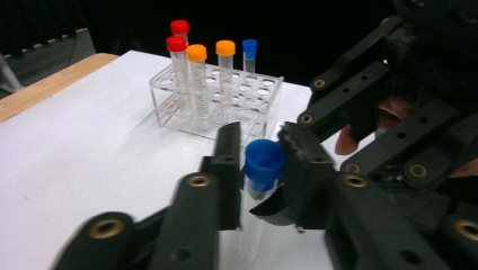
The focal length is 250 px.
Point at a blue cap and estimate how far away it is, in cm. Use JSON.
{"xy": [264, 152], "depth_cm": 10.5}
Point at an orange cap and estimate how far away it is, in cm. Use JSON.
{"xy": [224, 45], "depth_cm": 27.6}
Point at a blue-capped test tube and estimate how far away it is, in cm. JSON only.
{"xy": [249, 43], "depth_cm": 29.8}
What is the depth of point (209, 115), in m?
0.34
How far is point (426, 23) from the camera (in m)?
0.11
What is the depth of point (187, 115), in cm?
33.2
